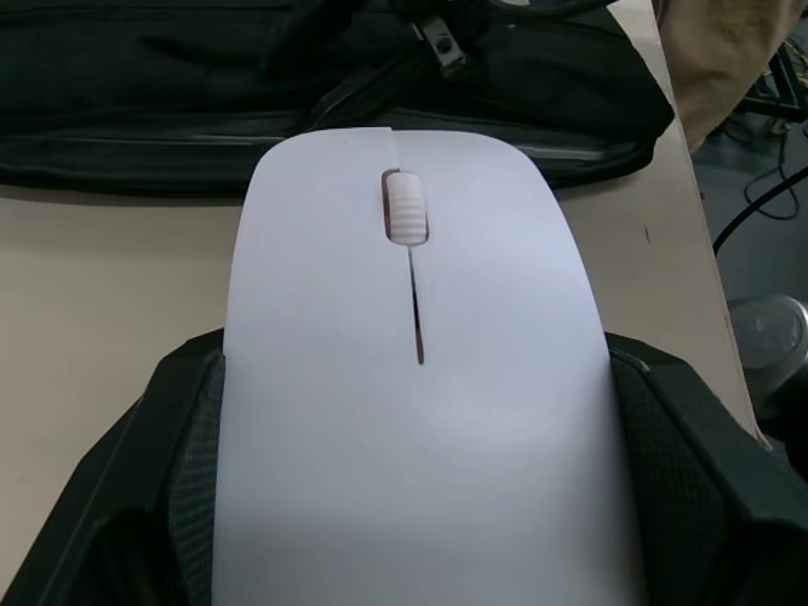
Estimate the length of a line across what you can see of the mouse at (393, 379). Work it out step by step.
Actual span ~ 5.3 cm
Edges: (226, 379), (610, 379)
Span in pixels = 610 - 226 = 384 px
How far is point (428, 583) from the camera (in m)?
0.065
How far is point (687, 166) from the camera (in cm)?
30.0
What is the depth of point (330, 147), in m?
0.103
